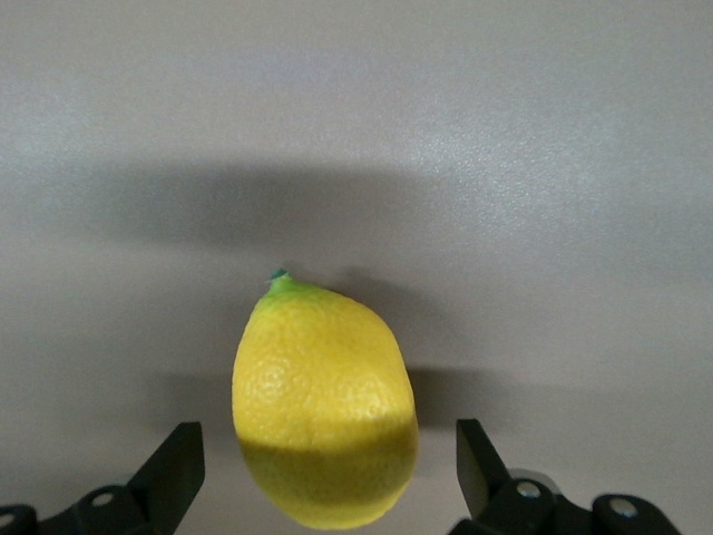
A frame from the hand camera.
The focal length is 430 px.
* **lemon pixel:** (323,401)
